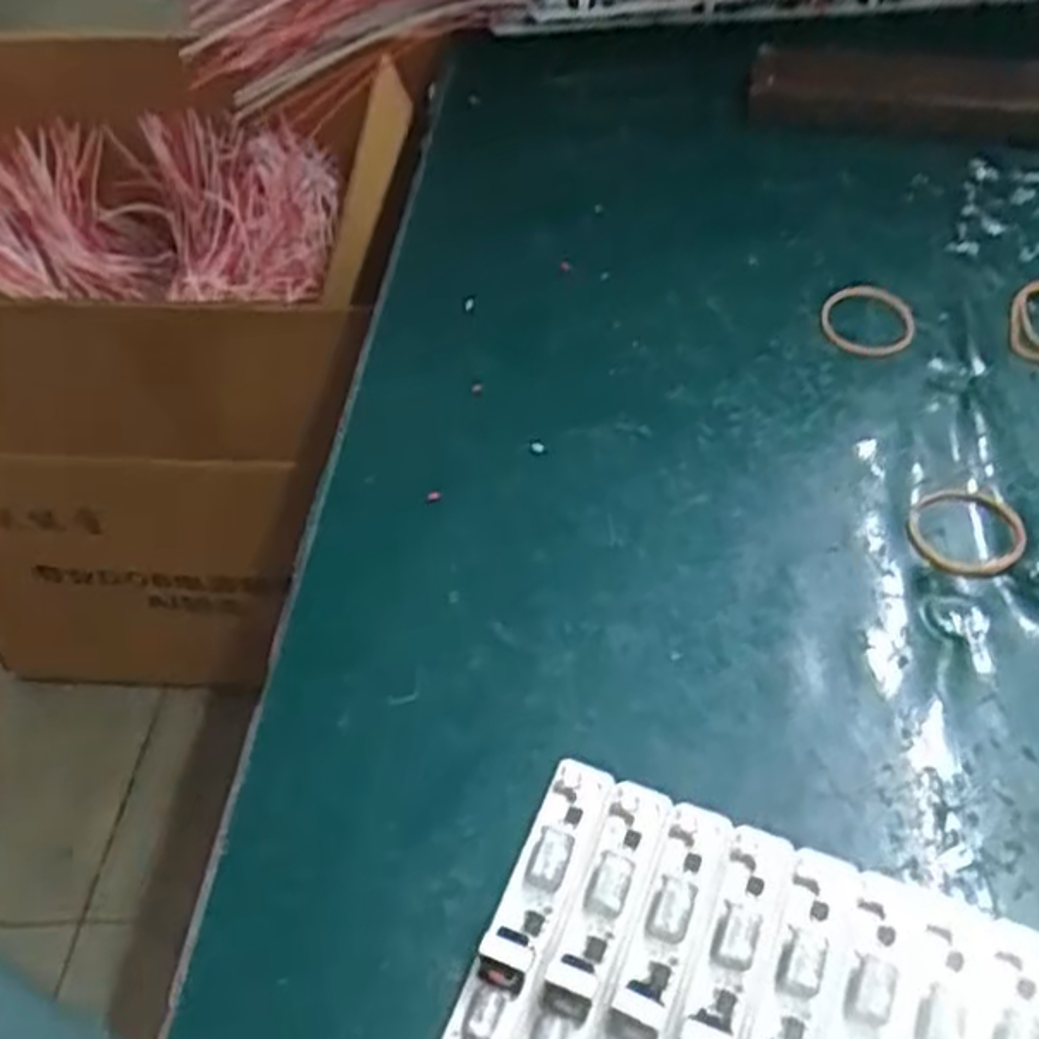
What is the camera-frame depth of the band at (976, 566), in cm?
30.9
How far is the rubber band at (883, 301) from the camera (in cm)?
36.3
